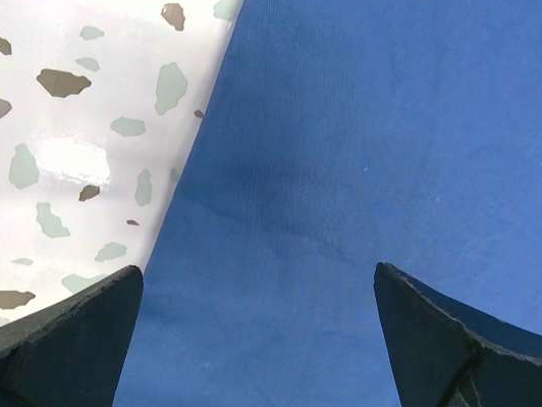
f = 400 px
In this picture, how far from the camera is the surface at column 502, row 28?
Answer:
Approx. 18.1 centimetres
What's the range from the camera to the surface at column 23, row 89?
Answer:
Approx. 15.8 centimetres
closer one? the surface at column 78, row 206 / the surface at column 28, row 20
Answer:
The surface at column 28, row 20
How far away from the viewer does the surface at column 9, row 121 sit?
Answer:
Approx. 16.2 centimetres
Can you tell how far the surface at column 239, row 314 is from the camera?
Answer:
Approx. 21.5 centimetres
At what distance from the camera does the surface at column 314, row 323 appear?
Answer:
Approx. 22.8 centimetres
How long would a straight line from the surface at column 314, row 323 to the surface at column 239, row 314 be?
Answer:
Approx. 4.4 centimetres
